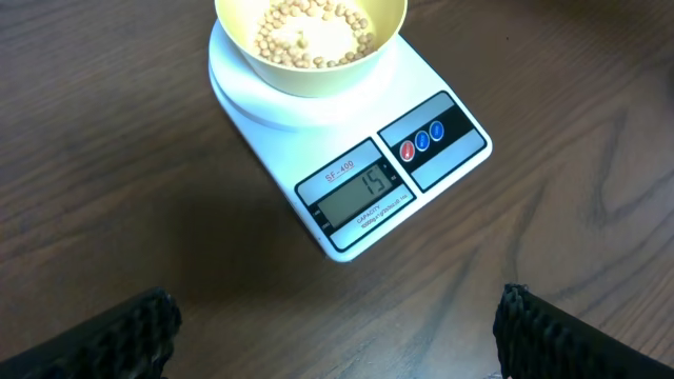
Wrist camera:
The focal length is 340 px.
Taken left-right from the claw, the scale at pixel 358,158 is located 14 mm right.
Projected onto the approach axis, the distance from the fingertips to the scale at pixel 358,158 comes to 157 mm.
